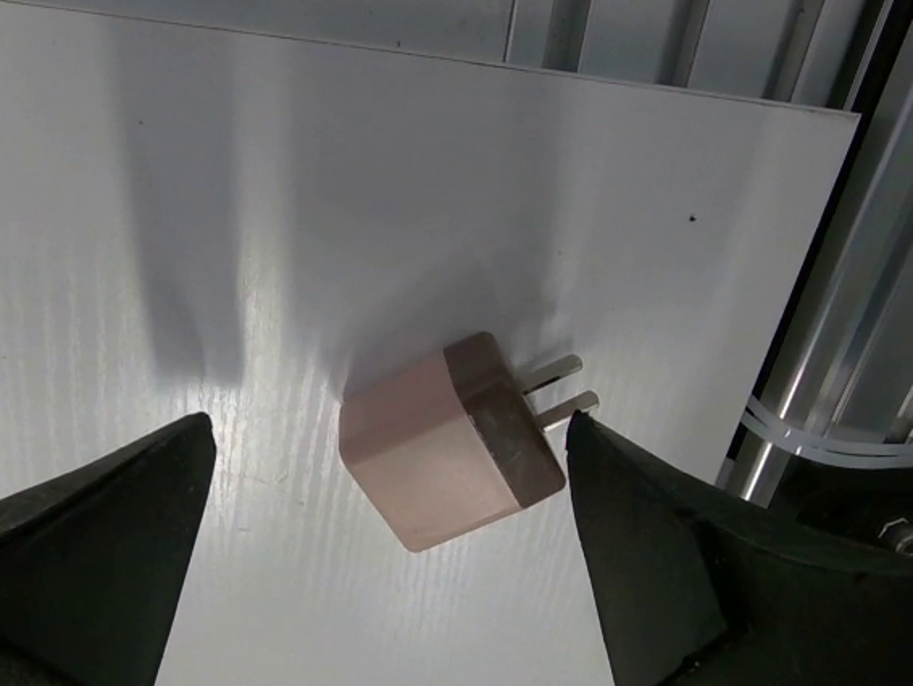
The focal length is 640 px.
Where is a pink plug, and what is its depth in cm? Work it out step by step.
Pixel: (437, 454)
Edges: (435, 351), (506, 516)
Apparent size = √((506 - 435)² + (516 - 351)²) = 180 px
Actual size ≈ 4.5 cm
Distance = focal length · actual size / apparent size = 640 · 4.5 / 180 = 16.0 cm
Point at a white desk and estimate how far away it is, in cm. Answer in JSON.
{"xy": [123, 212], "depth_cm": 14.3}
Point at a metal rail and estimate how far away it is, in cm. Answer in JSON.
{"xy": [813, 325], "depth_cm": 17.5}
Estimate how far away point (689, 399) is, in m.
0.183
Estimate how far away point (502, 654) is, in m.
0.221
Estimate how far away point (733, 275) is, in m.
0.167
